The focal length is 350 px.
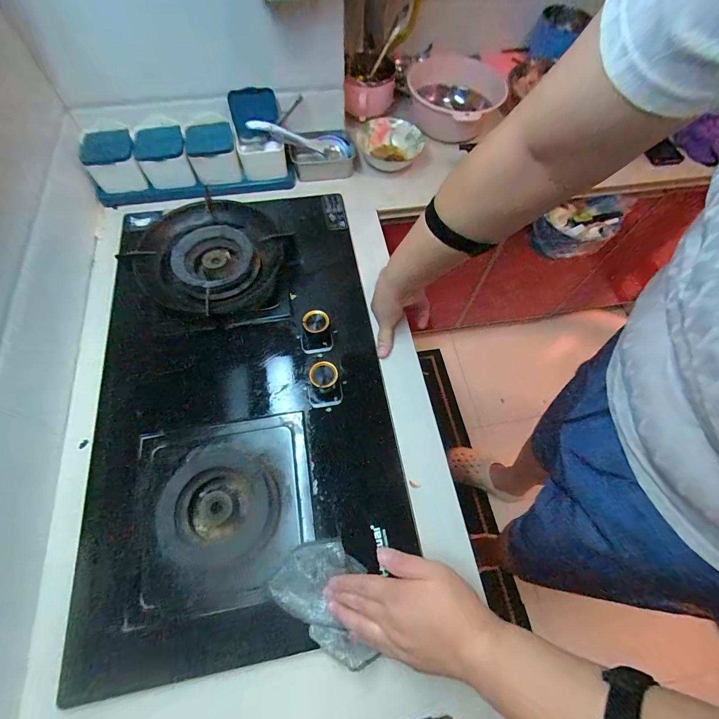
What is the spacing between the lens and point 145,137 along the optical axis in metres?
0.745

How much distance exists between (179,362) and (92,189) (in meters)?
0.480

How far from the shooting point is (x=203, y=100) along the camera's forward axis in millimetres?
767

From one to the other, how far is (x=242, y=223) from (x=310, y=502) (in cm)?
52.3

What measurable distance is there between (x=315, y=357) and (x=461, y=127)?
2.419 ft

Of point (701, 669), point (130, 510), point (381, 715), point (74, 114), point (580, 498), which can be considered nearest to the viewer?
point (381, 715)

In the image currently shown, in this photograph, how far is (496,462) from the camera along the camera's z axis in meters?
1.228

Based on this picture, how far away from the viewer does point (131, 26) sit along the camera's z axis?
0.505 m

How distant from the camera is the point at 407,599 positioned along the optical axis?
369 mm

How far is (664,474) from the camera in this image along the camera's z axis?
0.372 m

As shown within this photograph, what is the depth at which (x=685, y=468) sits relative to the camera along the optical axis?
34.6 centimetres

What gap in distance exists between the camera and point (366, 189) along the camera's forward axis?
0.829 meters

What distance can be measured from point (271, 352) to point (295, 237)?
0.265 metres

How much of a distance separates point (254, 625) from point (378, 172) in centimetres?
87.2

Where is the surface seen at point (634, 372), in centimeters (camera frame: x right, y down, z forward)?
(30.4, 1.4, 39.0)

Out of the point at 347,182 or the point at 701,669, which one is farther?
the point at 701,669

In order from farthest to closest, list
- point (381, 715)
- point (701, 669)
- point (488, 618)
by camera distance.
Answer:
point (701, 669) → point (381, 715) → point (488, 618)

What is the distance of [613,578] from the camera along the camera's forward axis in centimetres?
55.6

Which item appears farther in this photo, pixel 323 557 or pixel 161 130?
pixel 161 130

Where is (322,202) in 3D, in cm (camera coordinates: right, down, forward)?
(-8.1, -34.0, 76.6)

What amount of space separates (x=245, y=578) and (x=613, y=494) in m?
0.529

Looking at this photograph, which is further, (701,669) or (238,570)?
(701,669)

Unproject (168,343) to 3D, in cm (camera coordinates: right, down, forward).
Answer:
(-31.3, -2.6, 57.9)
